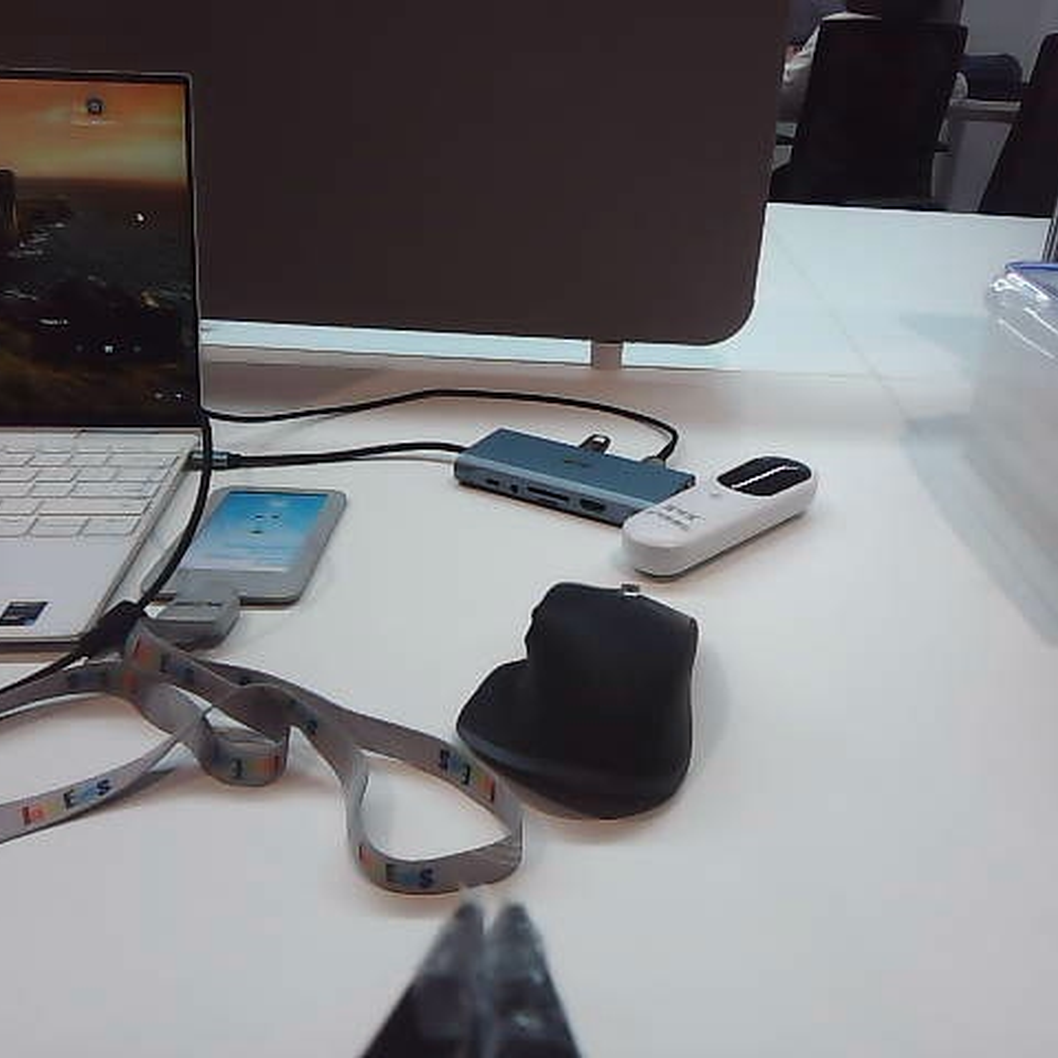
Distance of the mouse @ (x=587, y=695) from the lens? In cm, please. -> 33.3 cm
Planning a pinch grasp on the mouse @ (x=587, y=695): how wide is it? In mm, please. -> 66 mm
